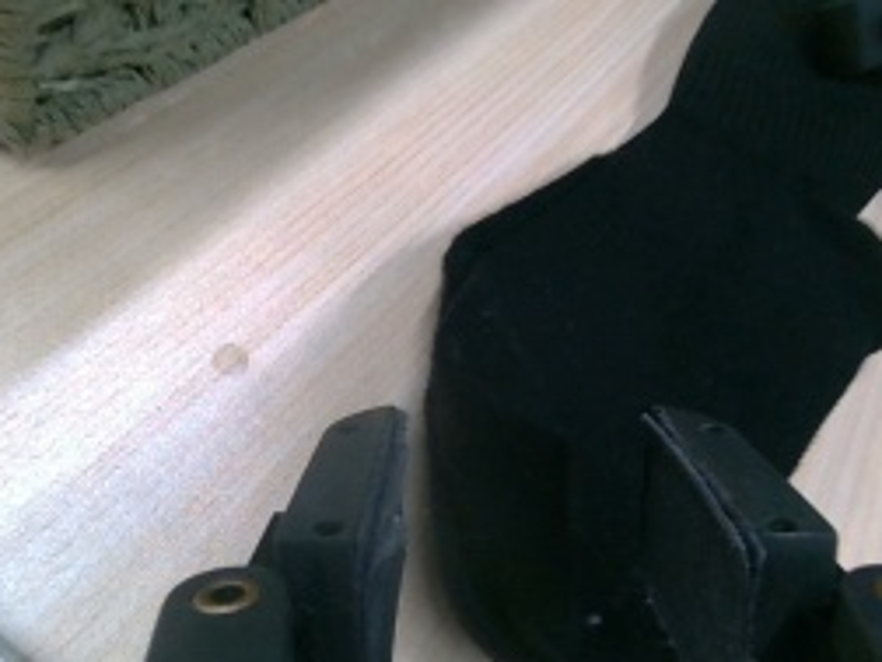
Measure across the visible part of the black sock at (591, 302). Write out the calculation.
Actual size ≈ 9.9 cm
Endpoints: (473, 226), (808, 443)
Apparent size = sqrt((808 - 473)^2 + (443 - 226)^2) = 399 px
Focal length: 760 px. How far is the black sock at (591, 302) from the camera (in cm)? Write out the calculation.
Depth = focal length * actual size / apparent size = 760 * 9.9 / 399 = 18.9 cm
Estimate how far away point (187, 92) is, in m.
0.151
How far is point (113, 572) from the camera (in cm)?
11.2
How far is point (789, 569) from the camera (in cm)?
7.0
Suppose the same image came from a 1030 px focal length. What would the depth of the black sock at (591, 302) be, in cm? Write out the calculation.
Depth = focal length * actual size / apparent size = 1030 * 9.9 / 399 = 25.6 cm
